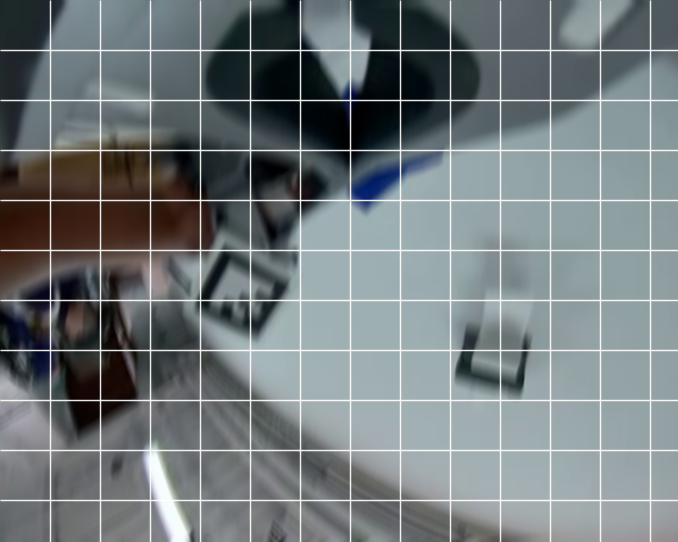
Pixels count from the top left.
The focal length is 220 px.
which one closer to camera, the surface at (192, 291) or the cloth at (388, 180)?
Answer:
The surface at (192, 291).
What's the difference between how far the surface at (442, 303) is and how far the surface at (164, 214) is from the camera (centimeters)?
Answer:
42.0 centimeters.
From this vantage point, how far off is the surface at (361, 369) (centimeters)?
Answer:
87.9 centimeters.
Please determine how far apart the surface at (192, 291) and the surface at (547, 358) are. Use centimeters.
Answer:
69.9 centimeters.
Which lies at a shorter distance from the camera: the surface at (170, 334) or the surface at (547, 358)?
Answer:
The surface at (547, 358).
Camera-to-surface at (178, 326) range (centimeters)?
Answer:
418.5 centimeters.
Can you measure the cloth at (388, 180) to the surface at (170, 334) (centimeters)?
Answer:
560.5 centimeters.
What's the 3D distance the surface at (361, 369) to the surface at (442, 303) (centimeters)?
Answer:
49.9 centimeters.
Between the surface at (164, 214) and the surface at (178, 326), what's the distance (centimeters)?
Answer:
538.6 centimeters.
